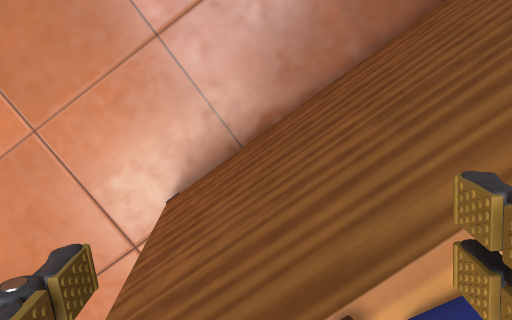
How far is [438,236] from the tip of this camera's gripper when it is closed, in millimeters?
198

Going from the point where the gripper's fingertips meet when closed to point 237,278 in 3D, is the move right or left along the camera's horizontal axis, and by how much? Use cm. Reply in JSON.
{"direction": "left", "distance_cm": 2.5}

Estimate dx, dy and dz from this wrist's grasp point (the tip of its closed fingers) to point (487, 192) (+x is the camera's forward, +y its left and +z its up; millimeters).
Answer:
(-29, -65, 23)

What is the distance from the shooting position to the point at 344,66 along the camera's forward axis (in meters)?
1.116

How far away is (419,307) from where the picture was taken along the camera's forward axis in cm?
31.9

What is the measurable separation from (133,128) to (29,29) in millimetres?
337

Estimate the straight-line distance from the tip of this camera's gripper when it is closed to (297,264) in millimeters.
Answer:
263

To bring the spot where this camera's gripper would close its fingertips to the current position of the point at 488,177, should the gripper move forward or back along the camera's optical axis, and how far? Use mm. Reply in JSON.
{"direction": "back", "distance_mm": 20}

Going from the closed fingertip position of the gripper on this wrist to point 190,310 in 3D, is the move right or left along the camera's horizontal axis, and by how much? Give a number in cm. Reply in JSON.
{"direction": "left", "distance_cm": 7.7}

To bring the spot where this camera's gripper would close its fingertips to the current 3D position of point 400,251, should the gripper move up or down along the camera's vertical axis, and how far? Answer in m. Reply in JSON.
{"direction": "down", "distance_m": 0.036}

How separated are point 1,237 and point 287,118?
82.6 centimetres

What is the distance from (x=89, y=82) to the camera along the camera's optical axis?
1.109 meters

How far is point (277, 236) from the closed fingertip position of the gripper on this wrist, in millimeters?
345

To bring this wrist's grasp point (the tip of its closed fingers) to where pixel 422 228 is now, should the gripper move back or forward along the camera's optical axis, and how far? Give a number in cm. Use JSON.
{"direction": "forward", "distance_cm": 17.3}

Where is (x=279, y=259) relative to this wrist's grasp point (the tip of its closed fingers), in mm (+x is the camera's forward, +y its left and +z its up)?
(286, -18, -68)

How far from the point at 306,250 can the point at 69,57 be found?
0.901 metres

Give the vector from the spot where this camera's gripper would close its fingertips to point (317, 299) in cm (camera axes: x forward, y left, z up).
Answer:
(18.2, -4.2, -7.6)

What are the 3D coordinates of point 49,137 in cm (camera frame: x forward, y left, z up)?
(113.8, 52.7, 5.7)

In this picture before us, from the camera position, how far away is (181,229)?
826 millimetres

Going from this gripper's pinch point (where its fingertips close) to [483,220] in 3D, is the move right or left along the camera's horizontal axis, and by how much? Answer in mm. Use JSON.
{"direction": "right", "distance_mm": 65}
